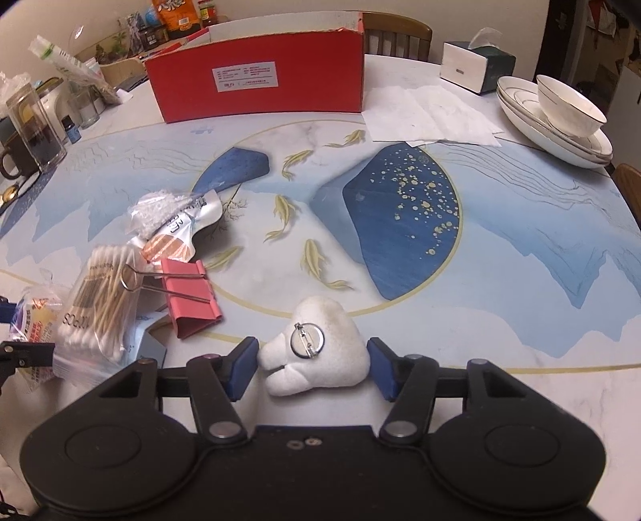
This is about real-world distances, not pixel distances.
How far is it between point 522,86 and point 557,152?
165 millimetres

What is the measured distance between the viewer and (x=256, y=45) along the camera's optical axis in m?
0.256

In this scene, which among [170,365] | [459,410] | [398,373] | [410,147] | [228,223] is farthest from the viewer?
[410,147]

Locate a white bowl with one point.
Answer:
(569,106)

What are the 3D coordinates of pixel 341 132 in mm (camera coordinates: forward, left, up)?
(303, -29, 156)

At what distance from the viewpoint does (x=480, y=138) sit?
0.293 m

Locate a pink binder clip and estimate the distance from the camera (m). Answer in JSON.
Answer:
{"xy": [188, 297], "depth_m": 0.175}

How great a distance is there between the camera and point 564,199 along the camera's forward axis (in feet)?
0.778

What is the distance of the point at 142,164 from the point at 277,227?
8.65 inches

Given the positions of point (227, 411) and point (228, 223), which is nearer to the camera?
point (227, 411)

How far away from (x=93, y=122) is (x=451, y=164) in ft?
2.168

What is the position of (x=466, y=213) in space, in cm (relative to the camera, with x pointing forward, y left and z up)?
(22.7, -12.8, 5.1)

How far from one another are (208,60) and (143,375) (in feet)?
1.167

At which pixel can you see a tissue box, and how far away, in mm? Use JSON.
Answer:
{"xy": [477, 66], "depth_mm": 336}

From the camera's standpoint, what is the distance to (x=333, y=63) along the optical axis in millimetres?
270

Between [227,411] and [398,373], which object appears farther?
[398,373]

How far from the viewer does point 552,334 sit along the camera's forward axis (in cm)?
16.3

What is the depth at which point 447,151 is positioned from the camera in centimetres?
27.8

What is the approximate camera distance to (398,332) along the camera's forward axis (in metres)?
0.177

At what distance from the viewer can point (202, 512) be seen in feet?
0.110

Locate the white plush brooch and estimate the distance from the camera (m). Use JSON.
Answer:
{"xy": [317, 355], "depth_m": 0.131}
